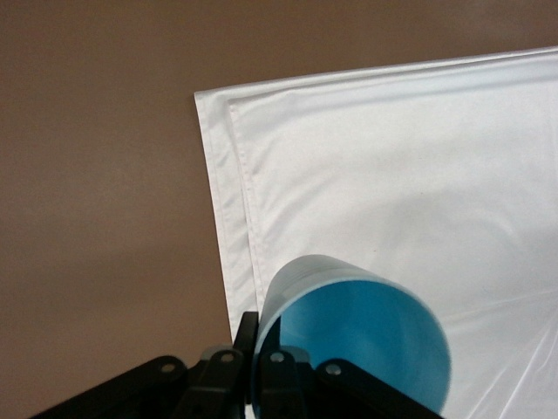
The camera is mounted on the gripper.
- What's the camera depth reading for the cup located at <357, 340>?
- 19.5 cm
- From the camera's point of view, is pixel <105, 349> more than 88 cm away?
- No
- Please tell me the depth of pixel <361, 68> as seen from the camera.
- 44.3 cm
- Tell me the distance from the viewpoint to pixel <155, 50>.
- 42.5 cm
- What depth would a depth sensor at the camera report for pixel <312, 351>?
- 20.2 cm
- What's the range from the camera to pixel <415, 44>?
- 44.4 cm
